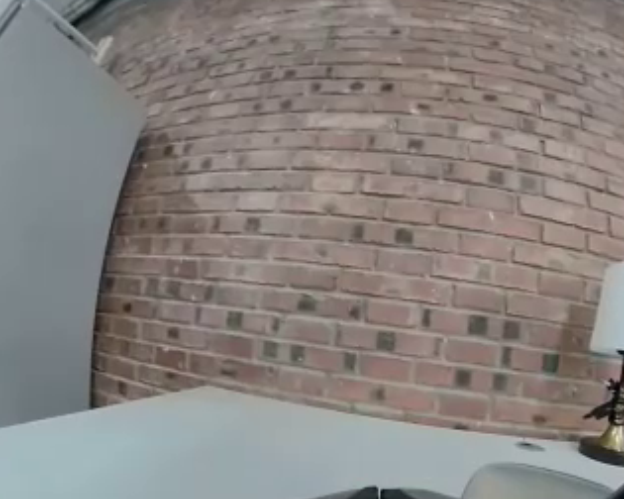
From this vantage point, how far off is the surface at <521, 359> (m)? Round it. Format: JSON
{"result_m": 0.49}

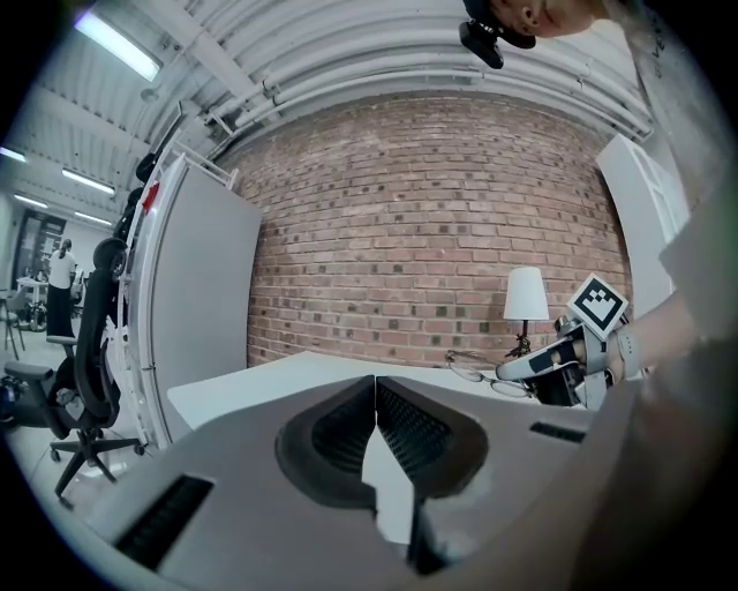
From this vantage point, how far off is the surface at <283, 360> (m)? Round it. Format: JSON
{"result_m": 0.61}

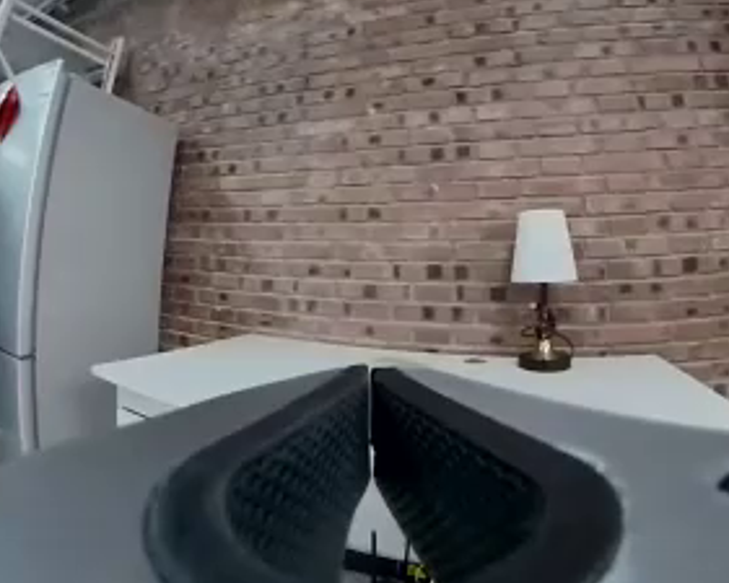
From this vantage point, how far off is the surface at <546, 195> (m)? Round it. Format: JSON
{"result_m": 1.00}

